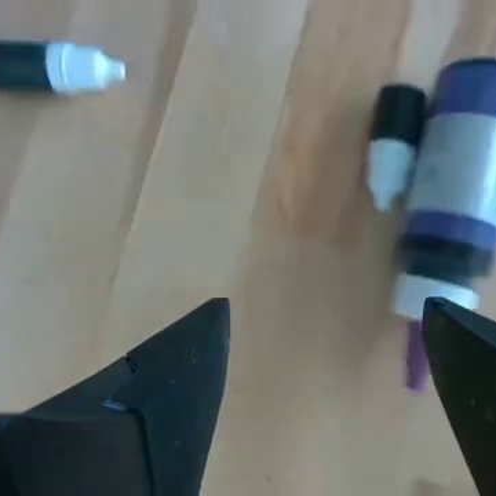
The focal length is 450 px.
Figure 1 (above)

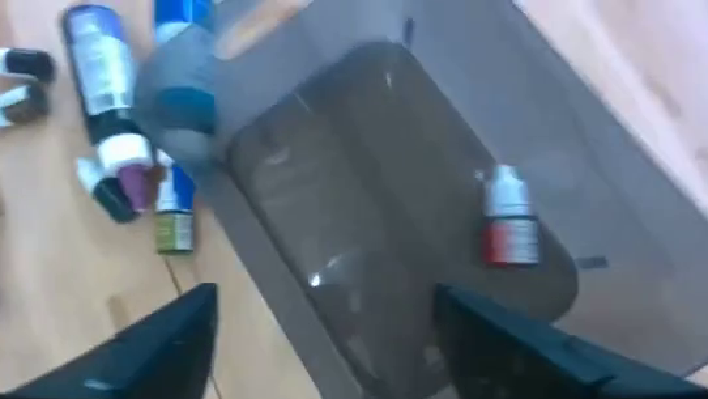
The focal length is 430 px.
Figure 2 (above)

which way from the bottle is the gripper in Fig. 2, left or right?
right
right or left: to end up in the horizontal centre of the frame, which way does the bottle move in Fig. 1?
left
